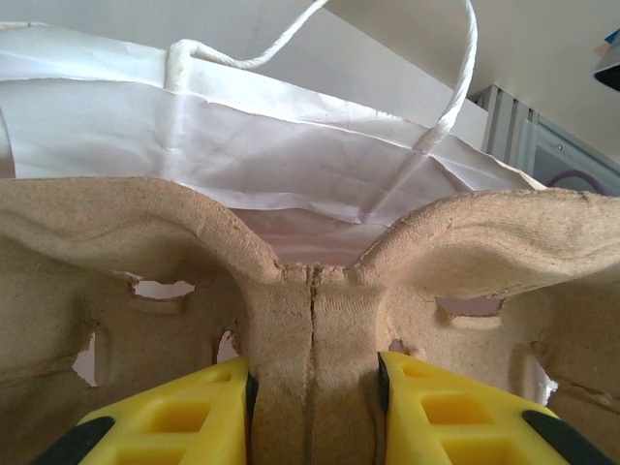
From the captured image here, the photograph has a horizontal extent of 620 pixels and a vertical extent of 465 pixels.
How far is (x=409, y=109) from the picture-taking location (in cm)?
48.0

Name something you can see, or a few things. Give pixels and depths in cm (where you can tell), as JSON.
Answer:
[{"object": "cup carrier", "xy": [310, 320], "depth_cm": 7.8}, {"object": "red bag", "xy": [242, 145]}]

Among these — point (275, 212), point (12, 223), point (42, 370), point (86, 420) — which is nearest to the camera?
point (86, 420)

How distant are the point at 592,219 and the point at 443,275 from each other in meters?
0.035

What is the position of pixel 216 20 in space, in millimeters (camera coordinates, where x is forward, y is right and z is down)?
(416, -104, -233)

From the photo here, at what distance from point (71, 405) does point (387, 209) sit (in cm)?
14.7

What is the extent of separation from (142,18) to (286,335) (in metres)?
0.424

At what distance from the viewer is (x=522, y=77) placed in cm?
53.2

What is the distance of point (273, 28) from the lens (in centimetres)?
44.0

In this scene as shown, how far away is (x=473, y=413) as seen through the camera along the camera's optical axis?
0.068 meters

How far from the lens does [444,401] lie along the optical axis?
0.231 ft

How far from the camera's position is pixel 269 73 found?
0.421 meters

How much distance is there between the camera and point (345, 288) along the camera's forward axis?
0.260 feet

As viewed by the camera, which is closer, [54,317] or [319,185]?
[54,317]

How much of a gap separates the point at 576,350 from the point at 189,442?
11.7cm

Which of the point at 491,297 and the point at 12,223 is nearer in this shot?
the point at 12,223

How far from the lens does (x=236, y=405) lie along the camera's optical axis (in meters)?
0.067

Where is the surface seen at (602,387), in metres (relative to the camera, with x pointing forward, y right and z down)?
(0.112, 0.086, 0.046)
